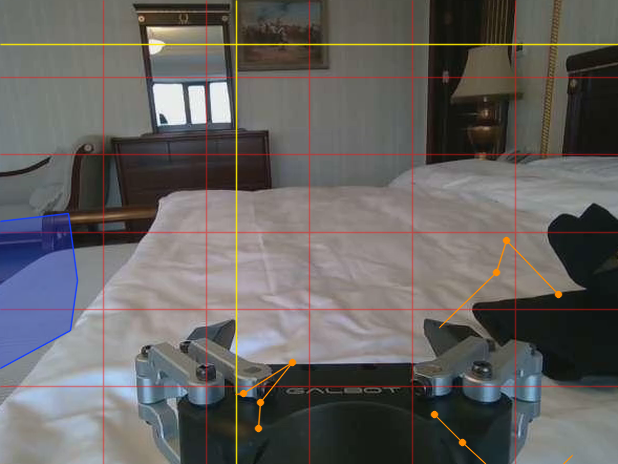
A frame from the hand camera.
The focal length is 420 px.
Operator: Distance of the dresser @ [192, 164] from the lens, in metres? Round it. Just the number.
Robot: 3.1
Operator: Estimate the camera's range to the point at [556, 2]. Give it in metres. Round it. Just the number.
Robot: 2.3
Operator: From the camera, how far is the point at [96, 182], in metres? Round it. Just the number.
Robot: 3.0
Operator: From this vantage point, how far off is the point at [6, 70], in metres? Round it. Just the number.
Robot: 3.2
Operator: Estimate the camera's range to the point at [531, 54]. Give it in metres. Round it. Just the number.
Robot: 2.5
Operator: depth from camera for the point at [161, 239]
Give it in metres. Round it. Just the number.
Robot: 1.0
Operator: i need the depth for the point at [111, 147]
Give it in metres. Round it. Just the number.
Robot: 3.0
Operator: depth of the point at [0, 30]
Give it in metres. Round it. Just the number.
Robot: 3.1
